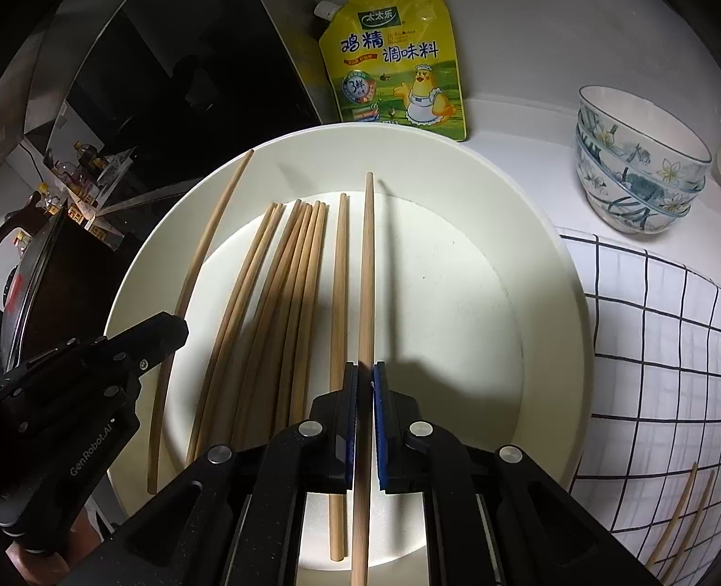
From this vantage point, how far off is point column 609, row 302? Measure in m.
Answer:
0.140
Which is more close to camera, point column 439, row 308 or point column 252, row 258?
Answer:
point column 439, row 308
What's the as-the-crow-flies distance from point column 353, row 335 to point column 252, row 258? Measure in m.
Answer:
0.102
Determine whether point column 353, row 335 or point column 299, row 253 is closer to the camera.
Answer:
point column 353, row 335
